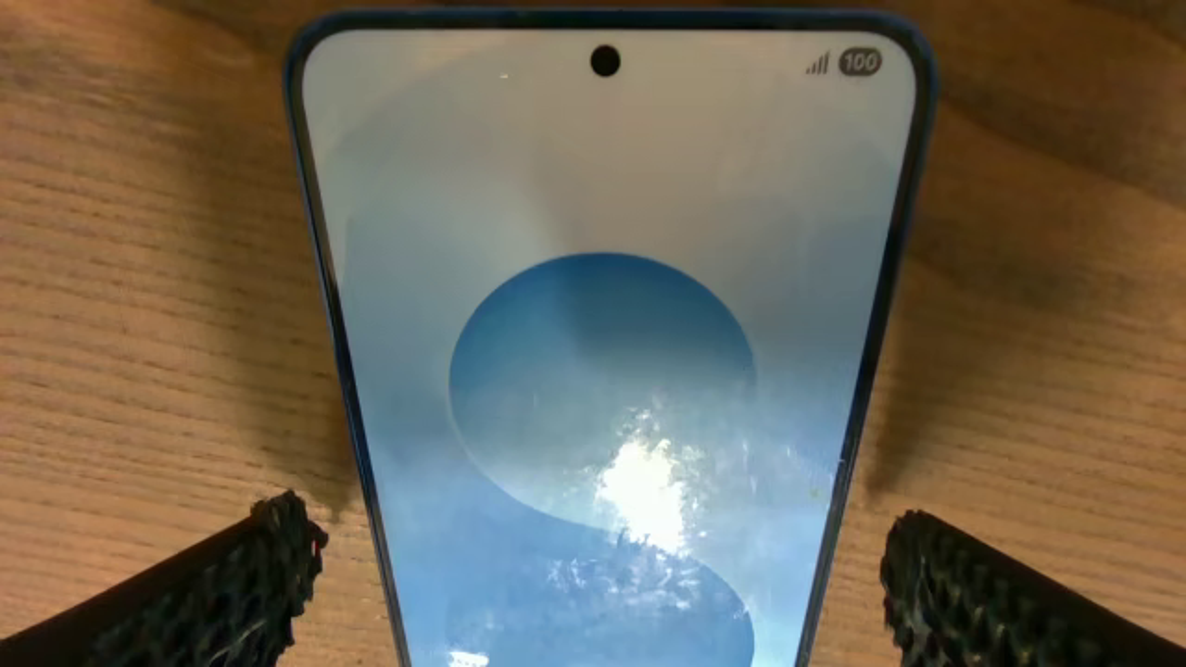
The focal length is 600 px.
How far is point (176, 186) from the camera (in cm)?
8.2
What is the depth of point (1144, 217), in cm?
8.3
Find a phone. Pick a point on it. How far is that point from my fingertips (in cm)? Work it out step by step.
Where the fingertips would meet: at (591, 547), depth ≈ 9.5 cm
Phone: at (612, 182), depth ≈ 7.5 cm
Ahead = object depth - fingertip depth = 7.5 - 9.5 = -2.0 cm
Right of the fingertips ≈ 0.3 cm
Down from the fingertips ≈ -5.3 cm
Straight-line distance = sqrt(ahead^2 + right^2 + down^2) = sqrt((-2.0)^2 + 0.3^2 + (-5.3)^2) = 5.7 cm
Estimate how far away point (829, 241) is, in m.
0.08
